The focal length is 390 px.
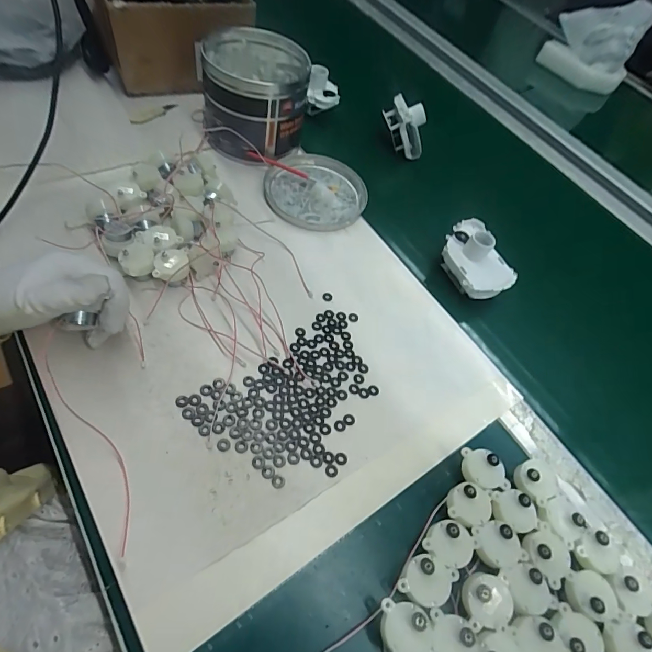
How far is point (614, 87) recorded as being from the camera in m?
0.934

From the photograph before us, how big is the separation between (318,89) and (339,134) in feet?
2.442

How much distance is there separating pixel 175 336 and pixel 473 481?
29.1 centimetres

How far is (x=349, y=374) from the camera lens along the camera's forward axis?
0.376 metres

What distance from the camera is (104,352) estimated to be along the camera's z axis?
339 mm

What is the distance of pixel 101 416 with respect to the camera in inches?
11.96

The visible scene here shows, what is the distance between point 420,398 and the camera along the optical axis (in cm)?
37.8

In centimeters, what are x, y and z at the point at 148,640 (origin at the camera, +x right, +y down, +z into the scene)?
(-11.5, 20.3, 23.9)

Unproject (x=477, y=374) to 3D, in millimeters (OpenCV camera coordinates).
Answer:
(156, 51, 404)

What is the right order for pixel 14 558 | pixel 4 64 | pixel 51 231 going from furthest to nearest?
pixel 4 64 > pixel 51 231 > pixel 14 558

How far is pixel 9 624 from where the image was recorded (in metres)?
0.220

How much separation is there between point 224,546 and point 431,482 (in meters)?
0.178

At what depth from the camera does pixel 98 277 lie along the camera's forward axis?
27.8 cm

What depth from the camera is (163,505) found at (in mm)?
281

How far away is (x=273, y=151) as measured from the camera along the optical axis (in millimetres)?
516

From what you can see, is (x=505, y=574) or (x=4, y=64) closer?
(x=505, y=574)

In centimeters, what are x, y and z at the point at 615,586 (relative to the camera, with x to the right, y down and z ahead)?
(22.0, 19.9, 29.3)

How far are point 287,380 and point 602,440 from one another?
2.713ft

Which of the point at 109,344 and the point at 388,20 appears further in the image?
the point at 388,20

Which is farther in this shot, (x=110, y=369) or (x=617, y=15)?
(x=617, y=15)

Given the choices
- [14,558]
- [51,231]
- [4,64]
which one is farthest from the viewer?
[4,64]

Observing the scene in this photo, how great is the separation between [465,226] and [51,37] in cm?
55.7

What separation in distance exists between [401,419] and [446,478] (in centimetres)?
6.2
